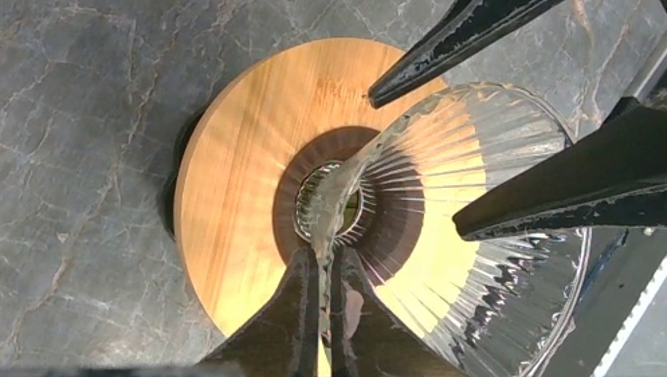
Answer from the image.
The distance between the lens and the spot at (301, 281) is 4.6 inches.
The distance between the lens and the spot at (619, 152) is 5.5 inches.
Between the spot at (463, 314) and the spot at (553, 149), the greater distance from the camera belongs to the spot at (463, 314).
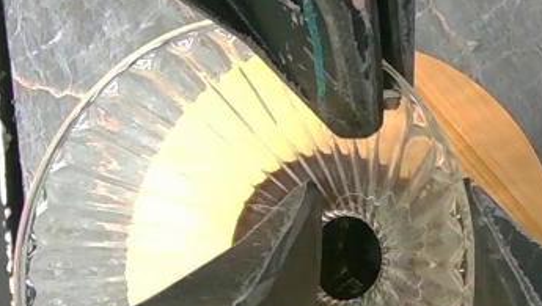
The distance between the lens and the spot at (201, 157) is 7.8 inches.
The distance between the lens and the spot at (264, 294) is 3.5 inches.
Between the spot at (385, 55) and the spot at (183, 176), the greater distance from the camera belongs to the spot at (183, 176).
